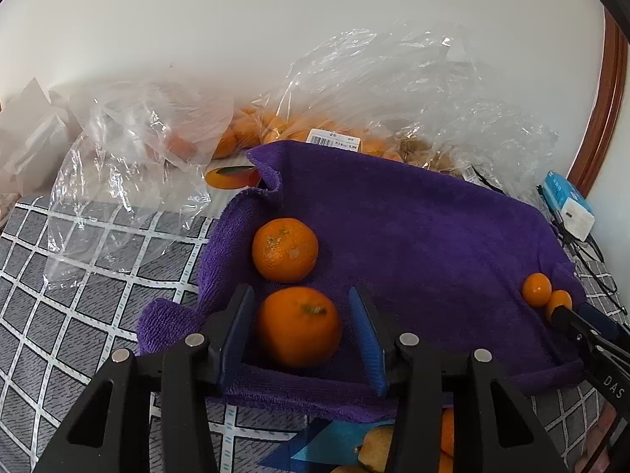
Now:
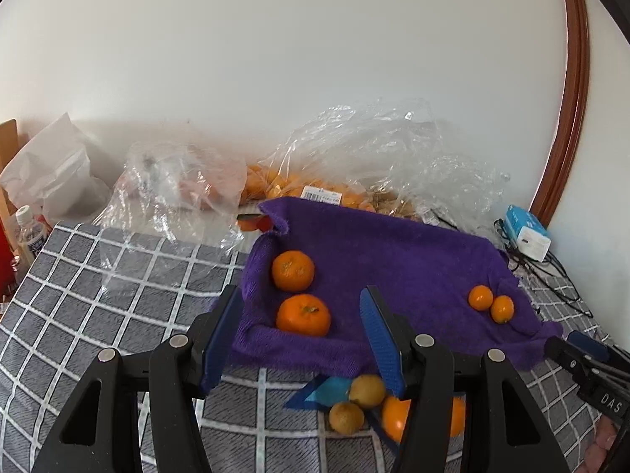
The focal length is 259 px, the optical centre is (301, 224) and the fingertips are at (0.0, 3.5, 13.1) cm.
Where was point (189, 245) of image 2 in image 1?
[147, 212]
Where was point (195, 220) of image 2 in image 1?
[162, 179]
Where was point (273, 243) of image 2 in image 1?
[257, 205]
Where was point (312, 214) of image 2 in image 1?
[321, 163]
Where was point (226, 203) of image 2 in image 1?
[202, 154]
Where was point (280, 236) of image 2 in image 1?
[266, 195]
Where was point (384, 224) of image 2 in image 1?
[418, 179]
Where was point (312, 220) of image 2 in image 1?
[320, 172]
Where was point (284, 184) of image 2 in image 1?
[284, 127]
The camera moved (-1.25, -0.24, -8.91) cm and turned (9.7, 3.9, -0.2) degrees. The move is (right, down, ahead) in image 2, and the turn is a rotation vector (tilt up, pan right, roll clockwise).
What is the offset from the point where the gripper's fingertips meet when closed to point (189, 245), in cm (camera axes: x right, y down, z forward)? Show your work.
In image 1: (147, 212)
Lens distortion: too large to triangulate
Depth ≈ 25.9 cm
Right of the camera ≈ -12.1 cm
Down from the camera ≈ 2.2 cm
Offset = (right, down, depth) - fingertips = (-12.1, 2.2, 25.9) - (0.0, 3.5, 13.1) = (-12.1, -1.3, 12.8) cm
Between the fingers? no
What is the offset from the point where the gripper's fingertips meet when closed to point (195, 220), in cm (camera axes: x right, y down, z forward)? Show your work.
In image 1: (162, 179)
Lens distortion: too large to triangulate
Depth ≈ 27.0 cm
Right of the camera ≈ -11.8 cm
Down from the camera ≈ -0.4 cm
Offset = (right, down, depth) - fingertips = (-11.8, -0.4, 27.0) - (0.0, 3.5, 13.1) = (-11.8, -3.9, 13.9) cm
Between the fingers? no
